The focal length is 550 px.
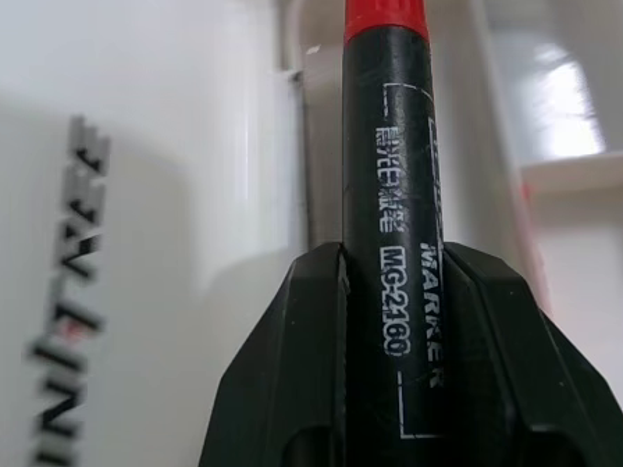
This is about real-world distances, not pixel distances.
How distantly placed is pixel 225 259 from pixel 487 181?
0.064m

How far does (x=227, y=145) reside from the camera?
137mm

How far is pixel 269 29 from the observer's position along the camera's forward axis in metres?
0.147

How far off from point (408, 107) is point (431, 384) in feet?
0.162

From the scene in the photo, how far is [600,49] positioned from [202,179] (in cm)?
10.5

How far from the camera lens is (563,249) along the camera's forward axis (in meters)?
0.120

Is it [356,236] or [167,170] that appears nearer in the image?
[356,236]

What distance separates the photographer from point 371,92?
0.102 meters

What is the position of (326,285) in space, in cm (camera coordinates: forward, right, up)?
(7.6, 0.2, -0.7)

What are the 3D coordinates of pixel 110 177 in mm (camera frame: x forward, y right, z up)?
(116, -41, 12)

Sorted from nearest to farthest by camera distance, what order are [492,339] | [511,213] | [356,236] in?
[492,339], [356,236], [511,213]

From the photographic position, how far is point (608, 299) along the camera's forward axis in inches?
4.52

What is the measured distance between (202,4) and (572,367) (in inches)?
5.22

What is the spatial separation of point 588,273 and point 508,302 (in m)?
0.058

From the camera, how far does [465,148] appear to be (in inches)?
5.22

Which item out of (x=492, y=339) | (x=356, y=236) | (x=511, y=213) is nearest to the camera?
(x=492, y=339)

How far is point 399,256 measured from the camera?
86 mm

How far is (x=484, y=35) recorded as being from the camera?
0.129m

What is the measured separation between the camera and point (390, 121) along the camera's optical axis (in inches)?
3.86

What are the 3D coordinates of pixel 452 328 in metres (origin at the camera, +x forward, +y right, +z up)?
(0.081, 0.021, -0.014)

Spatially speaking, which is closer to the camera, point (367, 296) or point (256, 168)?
point (367, 296)

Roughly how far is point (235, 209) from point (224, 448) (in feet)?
0.245

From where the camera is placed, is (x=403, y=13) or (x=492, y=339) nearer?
(x=492, y=339)
